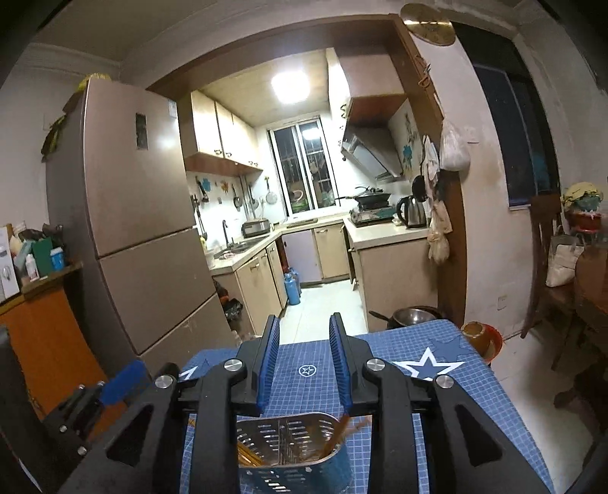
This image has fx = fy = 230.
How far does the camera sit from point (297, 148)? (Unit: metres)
Roughly 3.12m

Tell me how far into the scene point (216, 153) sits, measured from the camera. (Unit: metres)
Roughly 1.79m

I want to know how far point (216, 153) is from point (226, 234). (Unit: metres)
Roughly 0.89m

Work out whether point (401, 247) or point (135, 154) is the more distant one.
Point (401, 247)

